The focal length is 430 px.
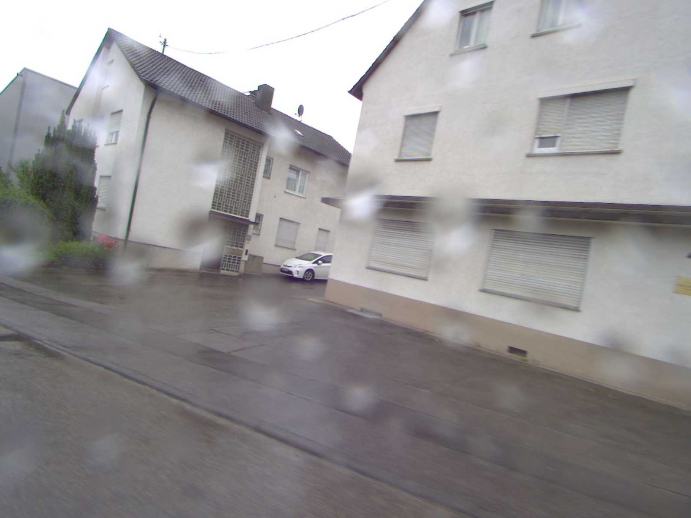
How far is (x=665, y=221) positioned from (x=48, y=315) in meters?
11.1

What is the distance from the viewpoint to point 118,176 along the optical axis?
55.6ft

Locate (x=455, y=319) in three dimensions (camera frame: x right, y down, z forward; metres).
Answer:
(2.78, 1.47, 10.89)

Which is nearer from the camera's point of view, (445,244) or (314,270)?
(445,244)

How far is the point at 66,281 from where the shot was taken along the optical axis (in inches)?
466

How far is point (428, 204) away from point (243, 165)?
11132mm

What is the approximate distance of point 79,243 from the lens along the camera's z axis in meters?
14.9

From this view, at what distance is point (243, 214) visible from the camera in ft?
65.7

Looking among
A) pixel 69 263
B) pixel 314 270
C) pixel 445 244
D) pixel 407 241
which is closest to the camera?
pixel 445 244

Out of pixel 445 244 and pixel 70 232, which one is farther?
pixel 70 232

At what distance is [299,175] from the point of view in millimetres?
23136

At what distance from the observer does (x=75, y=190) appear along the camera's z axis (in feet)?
51.3

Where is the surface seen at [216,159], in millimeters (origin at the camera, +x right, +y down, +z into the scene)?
(-5658, -4208, 18550)

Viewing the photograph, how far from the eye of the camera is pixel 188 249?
59.5 feet

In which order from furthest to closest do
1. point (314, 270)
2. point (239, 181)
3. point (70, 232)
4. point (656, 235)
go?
point (314, 270) > point (239, 181) > point (70, 232) > point (656, 235)

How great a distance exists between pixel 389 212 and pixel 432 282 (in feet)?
8.35

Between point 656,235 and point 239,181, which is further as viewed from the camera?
point 239,181

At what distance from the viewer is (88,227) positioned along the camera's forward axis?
1616 centimetres

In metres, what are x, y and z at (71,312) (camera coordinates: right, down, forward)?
(-5.16, 0.96, 7.78)

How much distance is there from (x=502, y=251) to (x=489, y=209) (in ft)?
3.49

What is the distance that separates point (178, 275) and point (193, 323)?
927 centimetres

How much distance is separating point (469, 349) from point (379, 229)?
470cm

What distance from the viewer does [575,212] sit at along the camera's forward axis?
8855 mm
